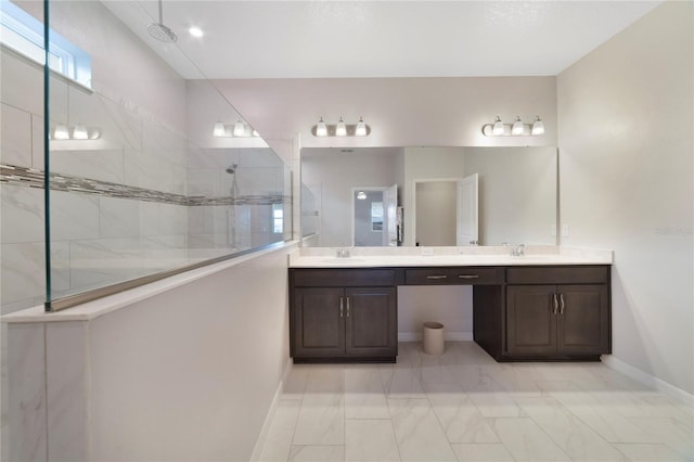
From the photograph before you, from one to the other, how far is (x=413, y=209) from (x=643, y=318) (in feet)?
6.11

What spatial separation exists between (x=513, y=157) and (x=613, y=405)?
2.06 metres

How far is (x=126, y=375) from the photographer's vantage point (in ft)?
1.96

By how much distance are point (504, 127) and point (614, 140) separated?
0.84m

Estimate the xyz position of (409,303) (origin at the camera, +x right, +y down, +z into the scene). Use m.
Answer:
(0.62, 0.71, 2.93)

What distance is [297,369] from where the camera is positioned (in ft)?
7.73

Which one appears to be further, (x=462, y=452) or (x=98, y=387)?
(x=462, y=452)

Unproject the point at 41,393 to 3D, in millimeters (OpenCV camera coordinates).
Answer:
(-509, 270, 493)

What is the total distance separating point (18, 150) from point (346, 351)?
88.5 inches

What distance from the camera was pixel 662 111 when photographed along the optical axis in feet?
6.34

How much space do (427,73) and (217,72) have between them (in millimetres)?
1920

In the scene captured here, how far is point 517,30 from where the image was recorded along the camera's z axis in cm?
217

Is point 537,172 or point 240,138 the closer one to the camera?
point 240,138

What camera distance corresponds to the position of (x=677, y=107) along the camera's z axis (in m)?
1.85

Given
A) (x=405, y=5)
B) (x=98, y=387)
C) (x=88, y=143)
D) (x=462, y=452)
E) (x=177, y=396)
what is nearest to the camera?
(x=98, y=387)

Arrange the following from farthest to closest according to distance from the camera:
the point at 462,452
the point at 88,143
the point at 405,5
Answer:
the point at 405,5 > the point at 462,452 > the point at 88,143

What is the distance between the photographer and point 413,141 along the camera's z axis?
284 cm

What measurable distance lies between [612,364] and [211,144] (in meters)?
3.47

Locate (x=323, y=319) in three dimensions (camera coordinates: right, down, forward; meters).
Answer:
(-0.19, 0.72, 2.39)

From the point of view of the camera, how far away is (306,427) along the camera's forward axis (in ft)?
5.48

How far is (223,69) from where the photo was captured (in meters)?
2.65

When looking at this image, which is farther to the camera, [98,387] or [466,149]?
[466,149]

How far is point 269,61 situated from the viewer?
253 cm
